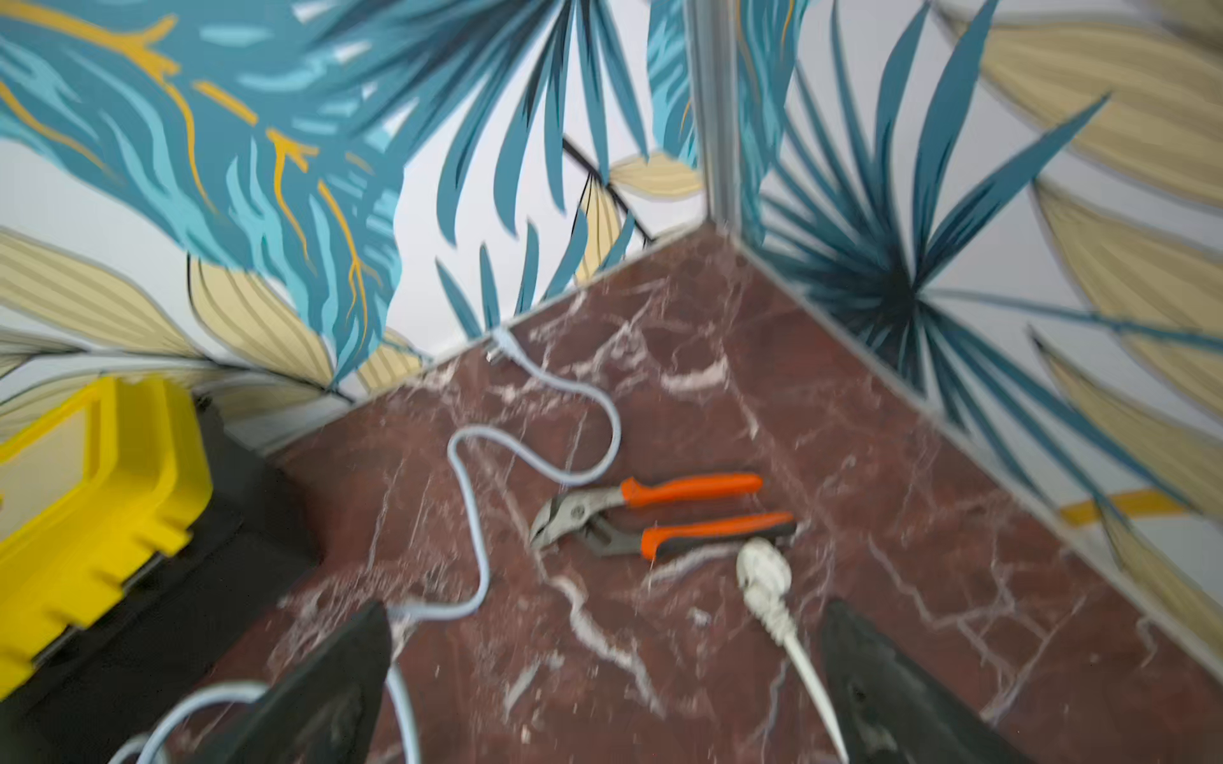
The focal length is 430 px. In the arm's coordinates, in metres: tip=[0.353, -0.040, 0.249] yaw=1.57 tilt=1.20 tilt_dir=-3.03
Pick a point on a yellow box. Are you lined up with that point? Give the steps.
Yellow box: pixel (104, 470)
Where the gripper would land if lowered straight down: (701, 724)
Error right in the picture ≈ -0.342 m
Error up in the picture ≈ 0.109 m
Picture right, in the arm's axes = (cos(yaw), sin(yaw)) = (cos(1.57), sin(1.57)) = (0.001, 1.000)
Picture up, in the arm's axes = (-sin(yaw), cos(yaw)) = (-1.000, 0.001)
Move = error right × picture right + error up × picture up = -0.342 × (0.001, 1.000) + 0.109 × (-1.000, 0.001) = (-0.109, -0.342) m
New position = tip + move = (0.353, -0.040) + (-0.109, -0.342) = (0.244, -0.382) m
Length of the move = √((-0.109)² + (-0.342)²) = 0.359 m
Lined up (within 0.02 m)? 0.359 ≥ 0.02, so no
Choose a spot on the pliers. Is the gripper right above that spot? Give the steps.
Pliers: pixel (571, 513)
Where the gripper would land if lowered straight down: (701, 724)
Error right in the picture ≈ -0.087 m
Error up in the picture ≈ 0.130 m
Picture right, in the arm's axes = (cos(yaw), sin(yaw)) = (cos(1.57), sin(1.57)) = (0.001, 1.000)
Picture up, in the arm's axes = (-sin(yaw), cos(yaw)) = (-1.000, 0.001)
Move = error right × picture right + error up × picture up = -0.087 × (0.001, 1.000) + 0.130 × (-1.000, 0.001) = (-0.130, -0.087) m
New position = tip + move = (0.353, -0.040) + (-0.130, -0.087) = (0.223, -0.127) m
Length of the move = √((-0.130)² + (-0.087)²) = 0.156 m
Lined up (within 0.02 m)? 0.156 ≥ 0.02, so no
